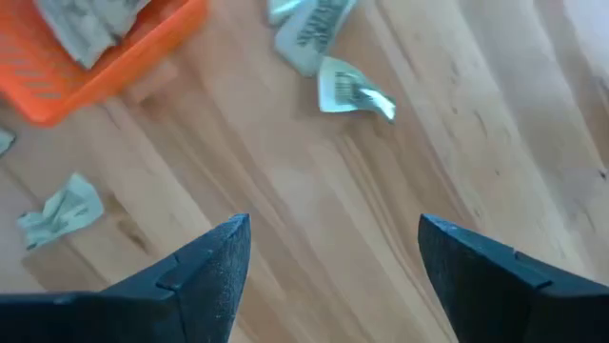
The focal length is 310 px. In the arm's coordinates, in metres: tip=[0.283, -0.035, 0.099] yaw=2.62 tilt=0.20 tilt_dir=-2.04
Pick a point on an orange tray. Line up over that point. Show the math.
Orange tray: pixel (48, 85)
Where the gripper would land: (324, 173)
Gap right in the picture ≈ -0.155 m
Gap up in the picture ≈ 0.055 m
Picture right, in the arm's axes = (cos(yaw), sin(yaw)) = (cos(2.62), sin(2.62)) = (-0.867, 0.498)
Picture up, in the arm's axes = (-sin(yaw), cos(yaw)) = (-0.498, -0.867)
Move = gap right * picture right + gap up * picture up = -0.155 * (-0.867, 0.498) + 0.055 * (-0.498, -0.867) = (0.107, -0.125) m
Target = tip + move = (0.283, -0.035) + (0.107, -0.125) = (0.390, -0.160) m
Length of the move = sqrt(0.107^2 + (-0.125)^2) = 0.165 m
Lined up before the move (within 0.02 m)? 0.165 >= 0.02, so no
